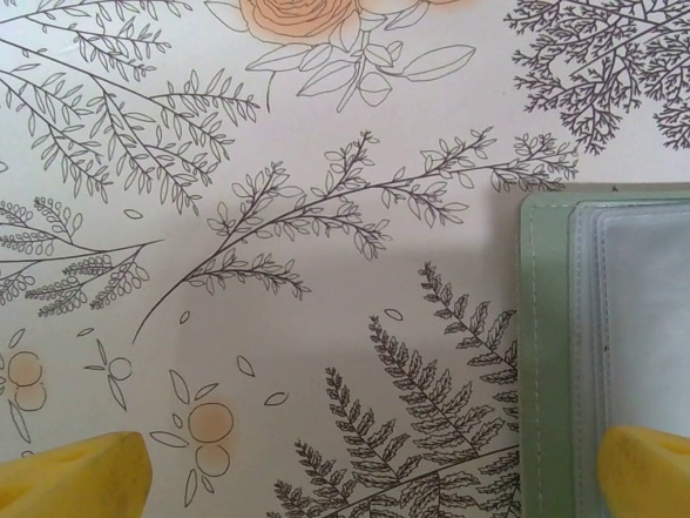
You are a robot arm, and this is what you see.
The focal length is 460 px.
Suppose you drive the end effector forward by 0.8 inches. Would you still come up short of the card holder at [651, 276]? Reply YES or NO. YES
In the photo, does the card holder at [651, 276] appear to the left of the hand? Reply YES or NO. NO
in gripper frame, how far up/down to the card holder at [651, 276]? 1.0 inches up
